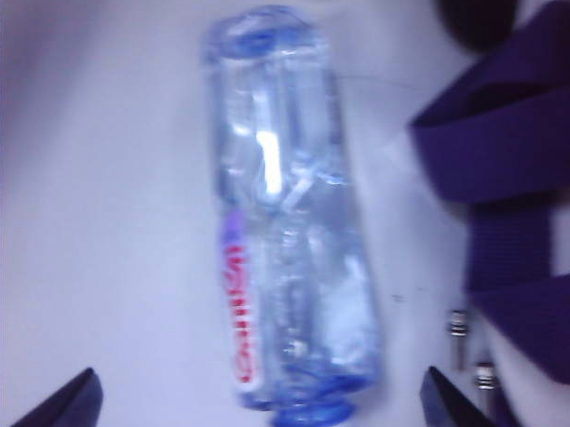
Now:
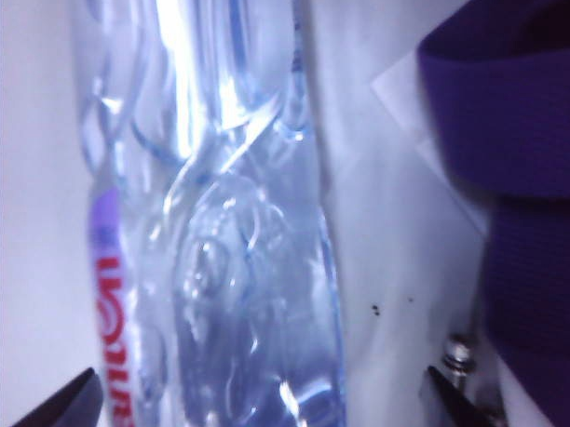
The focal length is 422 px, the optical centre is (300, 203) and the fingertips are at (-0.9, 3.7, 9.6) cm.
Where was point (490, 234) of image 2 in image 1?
[468, 237]
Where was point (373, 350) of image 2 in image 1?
[397, 325]
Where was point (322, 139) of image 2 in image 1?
[355, 186]
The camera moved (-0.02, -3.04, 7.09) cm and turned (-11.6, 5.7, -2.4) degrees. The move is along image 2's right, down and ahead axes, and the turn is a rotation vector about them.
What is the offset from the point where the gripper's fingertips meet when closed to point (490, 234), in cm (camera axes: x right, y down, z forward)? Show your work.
In image 1: (468, 237)
Lens distortion: small
With the camera's turn undone = (468, 237) rotated by (11.6, -5.7, 2.4) degrees = (422, 157)
Parallax in y = 157 - 234 = -77 px
Pixels from centre = 157 - 203 = -46 px
Depth = (focal length * move down - pixels from centre * move ahead) / parallax = (422 * (-3.04) - (-46) * 7.09) / (-77) = (-1282.88 - (-326.14)) / (-77) = -956.74 / (-77) = 12.4 cm
Right of the camera = (x - centre x) * depth / focal length = (490 - 300) * 12.4 / 422 = 5.6 cm
Down from the camera = (y - centre y) * depth / focal length = (234 - 203) * 12.4 / 422 = 0.9 cm
Offset = (right, down, depth) - fingertips = (5.6, 0.9, 12.4) - (-0.9, 3.7, 9.6) = (6.5, -2.8, 2.8) cm
Between the fingers? no
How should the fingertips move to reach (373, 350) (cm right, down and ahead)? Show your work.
In image 1: (397, 325)
Lens distortion: small
With the camera's turn undone = (397, 325) rotated by (11.6, -5.7, 2.4) degrees = (348, 238)
Parallax in y = 238 - 350 = -112 px
Pixels from centre = 238 - 203 = 35 px
Depth = (focal length * move down - pixels from centre * move ahead) / parallax = (422 * (-3.04) - 35 * 7.09) / (-112) = (-1282.88 - 248.15) / (-112) = -1531.03 / (-112) = 13.7 cm
Right of the camera = (x - centre x) * depth / focal length = (373 - 300) * 13.7 / 422 = 2.4 cm
Down from the camera = (y - centre y) * depth / focal length = (350 - 203) * 13.7 / 422 = 4.8 cm
Offset = (right, down, depth) - fingertips = (2.4, 4.8, 13.7) - (-0.9, 3.7, 9.6) = (3.3, 1.1, 4.1) cm
Between the fingers? no
